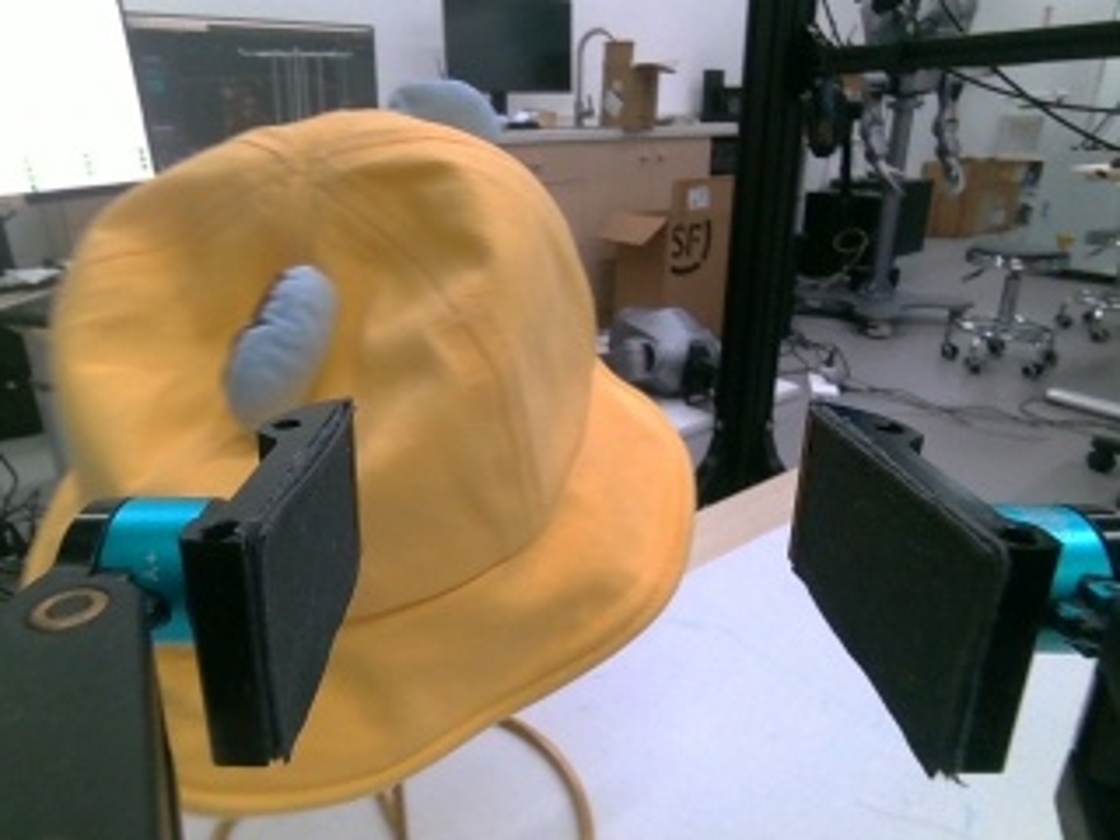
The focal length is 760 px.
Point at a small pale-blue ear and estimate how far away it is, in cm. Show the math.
Position in the image: (278, 351)
Edges: (243, 425), (318, 274)
Span in the image = √((318 − 243)² + (425 − 274)²) = 169 px
True span ≈ 3.9 cm
Distance = focal length × true span / span in the image = 760 × 3.9 / 169 = 17.5 cm
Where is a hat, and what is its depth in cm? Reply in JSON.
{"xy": [523, 463], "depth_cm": 18.1}
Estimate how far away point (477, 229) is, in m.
0.18
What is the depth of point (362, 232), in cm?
19.8
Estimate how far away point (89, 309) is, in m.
0.20
